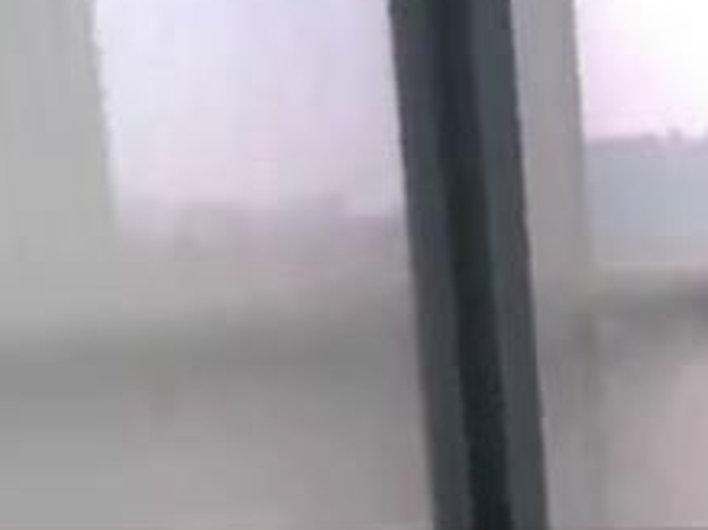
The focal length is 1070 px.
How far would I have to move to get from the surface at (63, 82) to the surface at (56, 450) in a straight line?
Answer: ~329 mm
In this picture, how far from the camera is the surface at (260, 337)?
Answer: ~961 mm
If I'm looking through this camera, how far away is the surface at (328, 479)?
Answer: ~939 mm
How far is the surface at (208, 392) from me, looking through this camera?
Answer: ~975 mm
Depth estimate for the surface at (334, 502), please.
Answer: ~936 mm
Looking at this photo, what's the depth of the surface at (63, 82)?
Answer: ~1007 mm
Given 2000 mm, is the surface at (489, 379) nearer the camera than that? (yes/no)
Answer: Yes
